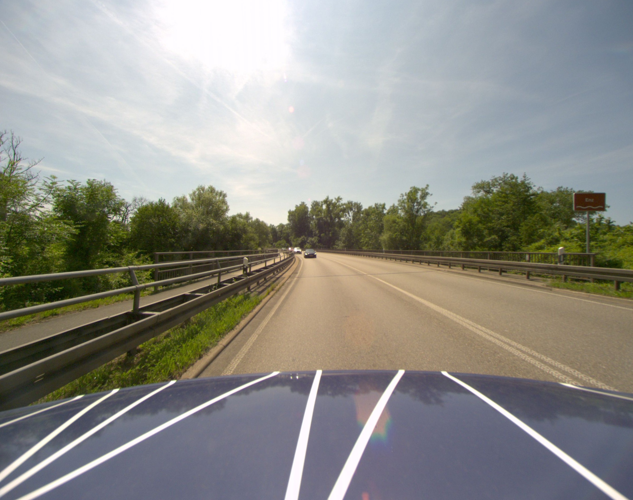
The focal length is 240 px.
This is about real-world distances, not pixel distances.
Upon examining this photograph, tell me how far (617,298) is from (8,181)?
51.3 feet

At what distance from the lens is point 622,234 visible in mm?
9989

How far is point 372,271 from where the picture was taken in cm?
1514

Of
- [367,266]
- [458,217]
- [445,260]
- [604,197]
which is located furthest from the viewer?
[458,217]

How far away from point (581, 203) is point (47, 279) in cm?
1677

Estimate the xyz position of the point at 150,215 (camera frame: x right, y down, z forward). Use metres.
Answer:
(-22.03, -4.54, 32.66)

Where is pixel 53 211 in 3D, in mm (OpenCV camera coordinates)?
(-9544, -1402, 8969)

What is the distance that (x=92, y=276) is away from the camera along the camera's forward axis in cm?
968

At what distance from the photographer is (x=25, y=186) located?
6.80 metres

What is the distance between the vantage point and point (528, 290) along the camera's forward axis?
7971 millimetres

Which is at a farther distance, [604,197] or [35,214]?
[604,197]

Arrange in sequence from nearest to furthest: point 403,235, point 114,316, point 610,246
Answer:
point 114,316 < point 610,246 < point 403,235

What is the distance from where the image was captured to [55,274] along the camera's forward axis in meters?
7.58

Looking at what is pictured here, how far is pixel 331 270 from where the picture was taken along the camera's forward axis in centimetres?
1701

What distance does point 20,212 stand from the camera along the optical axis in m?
6.94

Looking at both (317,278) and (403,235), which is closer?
(317,278)

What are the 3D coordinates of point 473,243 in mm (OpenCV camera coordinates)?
(16233, -676, 24847)

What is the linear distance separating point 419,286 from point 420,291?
1.13 m

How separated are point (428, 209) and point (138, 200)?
72.5 meters

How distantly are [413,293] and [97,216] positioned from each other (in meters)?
12.1

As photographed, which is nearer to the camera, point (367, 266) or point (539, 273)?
point (539, 273)

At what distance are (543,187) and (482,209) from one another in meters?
74.4

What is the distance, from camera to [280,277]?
13.4m
